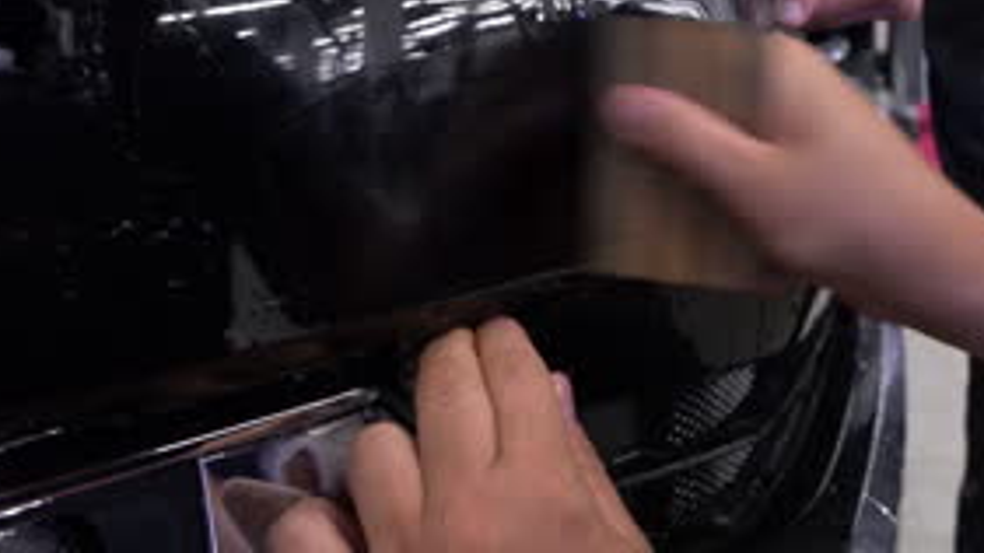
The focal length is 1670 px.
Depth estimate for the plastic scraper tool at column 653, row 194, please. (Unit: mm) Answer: 630 millimeters.
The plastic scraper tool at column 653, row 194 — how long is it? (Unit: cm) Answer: 9.8 centimeters.
